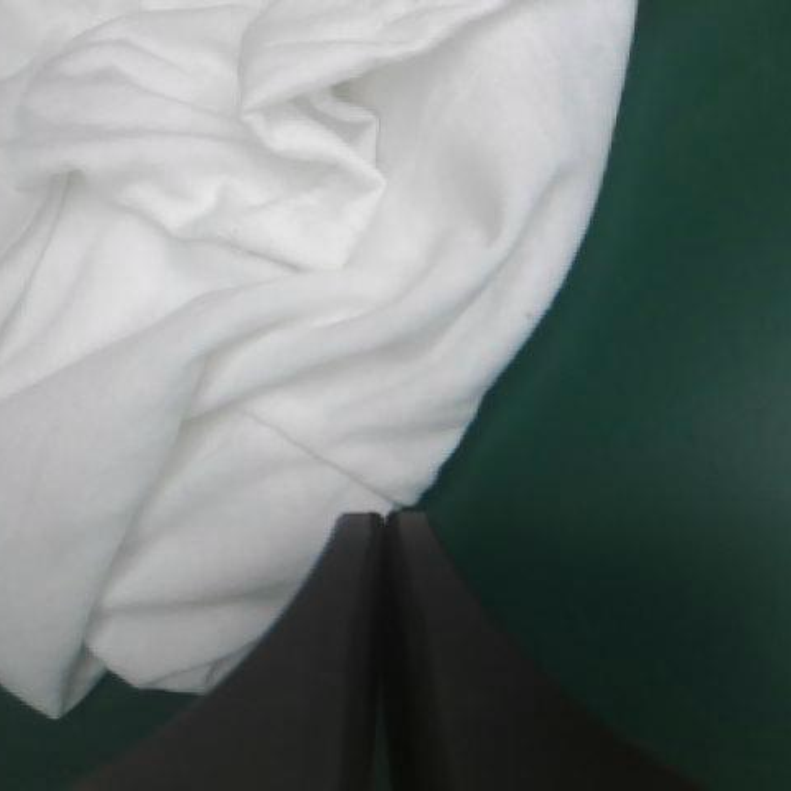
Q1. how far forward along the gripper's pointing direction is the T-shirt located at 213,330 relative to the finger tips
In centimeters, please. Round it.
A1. 3 cm.

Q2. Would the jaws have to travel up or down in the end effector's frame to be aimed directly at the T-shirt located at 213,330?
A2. Up.

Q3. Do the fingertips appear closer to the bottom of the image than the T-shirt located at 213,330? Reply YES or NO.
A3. YES.

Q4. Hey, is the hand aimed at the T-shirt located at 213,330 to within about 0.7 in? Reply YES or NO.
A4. NO.

